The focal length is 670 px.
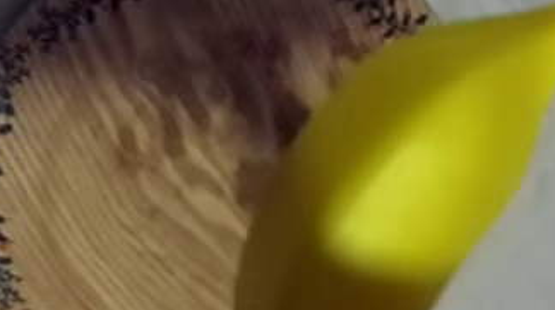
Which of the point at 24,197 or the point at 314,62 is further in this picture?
the point at 314,62

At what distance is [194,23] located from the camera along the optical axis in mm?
325

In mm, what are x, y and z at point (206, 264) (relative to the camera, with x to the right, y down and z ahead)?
(-41, 62, 375)

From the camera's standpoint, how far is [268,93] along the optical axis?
1.158ft

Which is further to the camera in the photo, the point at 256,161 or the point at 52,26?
the point at 256,161

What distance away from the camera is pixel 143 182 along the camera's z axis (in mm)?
347

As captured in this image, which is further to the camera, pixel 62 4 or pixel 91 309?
pixel 91 309

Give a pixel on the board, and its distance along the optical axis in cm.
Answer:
(131, 119), 33.4 cm

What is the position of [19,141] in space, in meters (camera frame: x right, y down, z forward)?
(-0.128, -0.008, 0.312)

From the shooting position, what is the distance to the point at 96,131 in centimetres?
33.0

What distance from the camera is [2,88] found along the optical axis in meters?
0.300

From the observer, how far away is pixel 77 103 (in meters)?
0.320

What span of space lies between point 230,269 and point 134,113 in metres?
0.109

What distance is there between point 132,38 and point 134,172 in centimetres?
7.1

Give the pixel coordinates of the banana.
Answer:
(413,204)

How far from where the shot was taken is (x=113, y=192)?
0.344 meters

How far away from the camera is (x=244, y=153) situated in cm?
36.0

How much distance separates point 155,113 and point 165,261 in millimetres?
85

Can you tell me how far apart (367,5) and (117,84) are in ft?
0.444
